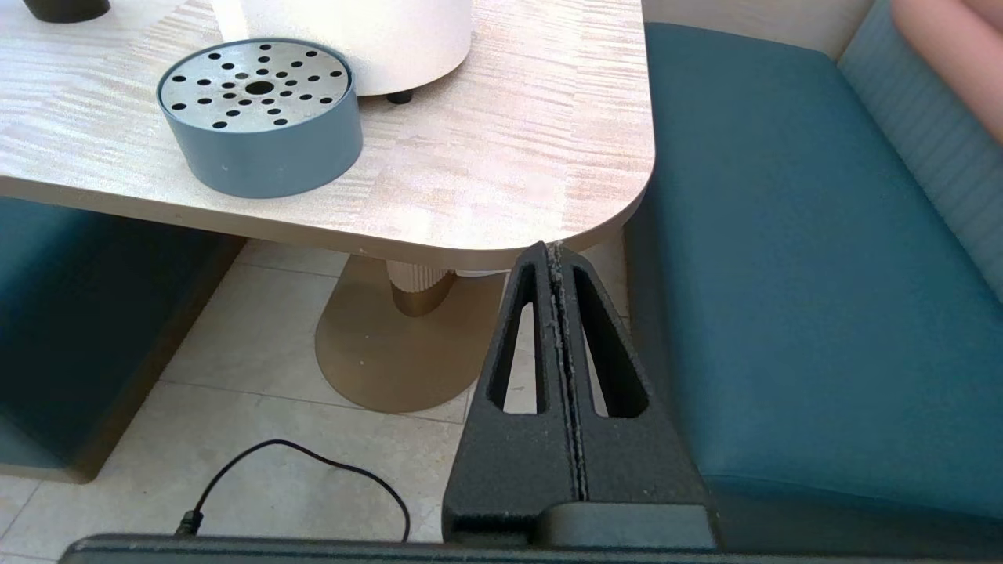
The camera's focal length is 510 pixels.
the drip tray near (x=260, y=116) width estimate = 11.1 centimetres
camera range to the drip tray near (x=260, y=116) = 30.5 centimetres
